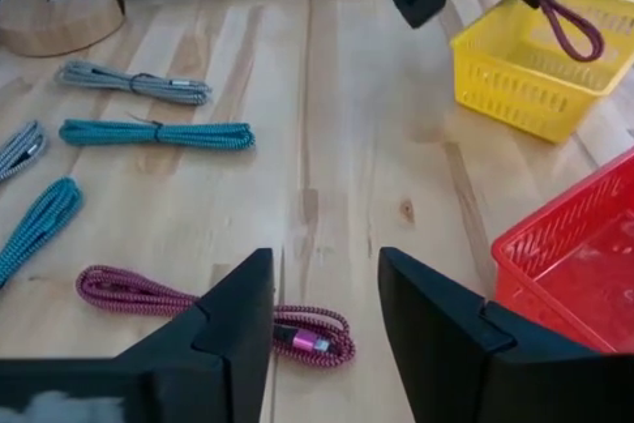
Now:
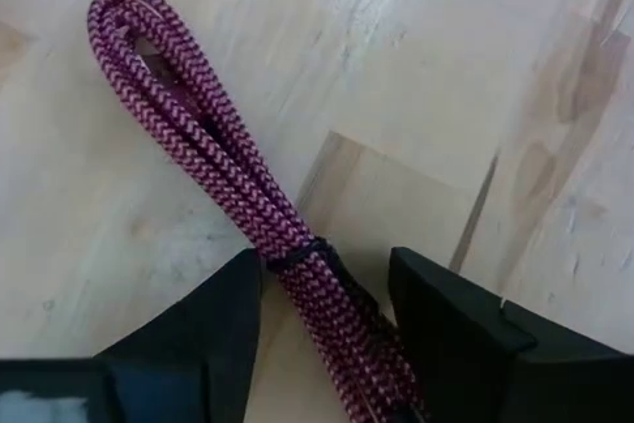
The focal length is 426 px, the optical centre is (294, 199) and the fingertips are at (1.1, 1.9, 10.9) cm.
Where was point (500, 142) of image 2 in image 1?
[282, 242]
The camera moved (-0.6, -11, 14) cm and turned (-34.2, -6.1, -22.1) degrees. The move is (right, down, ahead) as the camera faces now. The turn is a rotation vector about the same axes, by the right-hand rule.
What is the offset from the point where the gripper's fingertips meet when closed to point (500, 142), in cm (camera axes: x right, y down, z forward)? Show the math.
In image 1: (282, 242)
Lens distortion: small
Without the rotation = (282, 242) rotated by (34.2, 6.1, 22.1) degrees = (366, -24)
Parallax in y = -24 − 142 = -166 px
Pixels from centre = -24 − 199 = -223 px
Depth = (focal length × move down − pixels from centre × move ahead) ÷ parallax = (426 × (-11) − (-223) × 14) ÷ (-166) = (-4686 − (-3122)) ÷ (-166) = -1564 ÷ (-166) = 9.4 cm
Right of the camera = (x − centre x) × depth ÷ focal length = (500 − 294) × 9.4 ÷ 426 = 4.5 cm
Down from the camera = (y − centre y) × depth ÷ focal length = (142 − 199) × 9.4 ÷ 426 = -1.3 cm
Offset = (right, down, depth) − fingertips = (4.5, -1.3, 9.4) − (1.1, 1.9, 10.9) = (3.4, -3.2, -1.5) cm
Between the fingers? no
